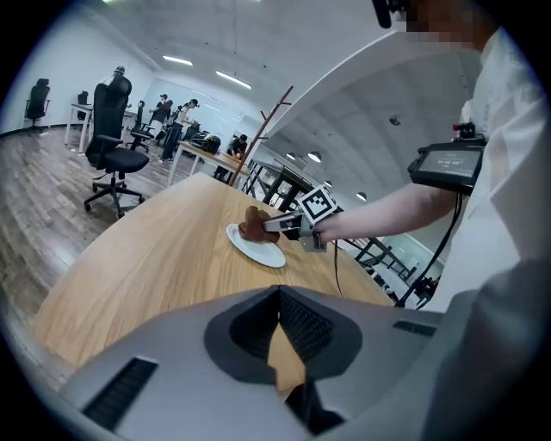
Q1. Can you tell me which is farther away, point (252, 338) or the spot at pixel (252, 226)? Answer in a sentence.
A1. Of point (252, 338) and the spot at pixel (252, 226), the camera is farther from the spot at pixel (252, 226).

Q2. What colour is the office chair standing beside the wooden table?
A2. Black

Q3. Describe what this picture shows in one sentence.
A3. A person in a white top uses a gripper with a black-and-white marker to hold a brown object at a white plate on a wooden table, in a large room with office chairs and other people in the background.

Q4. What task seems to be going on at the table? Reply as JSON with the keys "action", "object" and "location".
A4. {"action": "gripping or placing with a hand-held gripper", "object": "brown item", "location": "at the white plate"}

